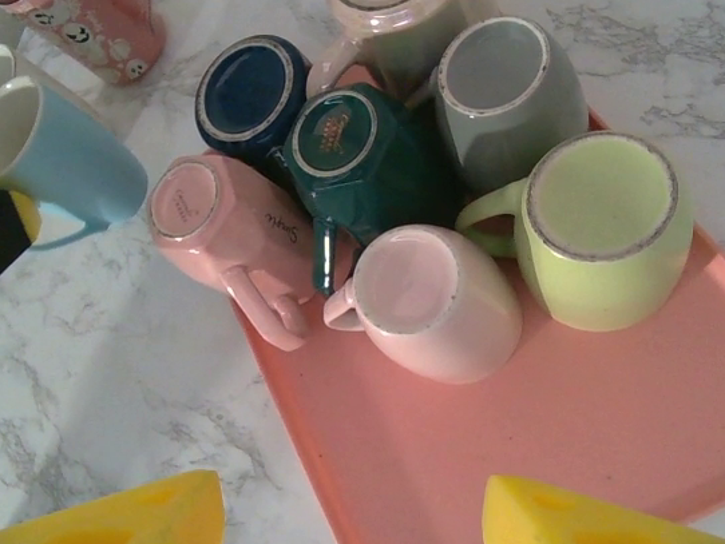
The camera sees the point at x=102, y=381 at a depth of 17.1 inches.
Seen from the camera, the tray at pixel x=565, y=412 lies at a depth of 11.6 inches.
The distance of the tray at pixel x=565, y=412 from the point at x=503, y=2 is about 11.1 inches.
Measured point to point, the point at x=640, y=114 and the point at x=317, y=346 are 9.9 inches apart.
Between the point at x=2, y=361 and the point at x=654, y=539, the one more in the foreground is the point at x=654, y=539.
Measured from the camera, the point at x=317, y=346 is 14.3 inches away.
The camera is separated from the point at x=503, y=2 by 14.9 inches.
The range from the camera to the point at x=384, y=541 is 12.3 inches.
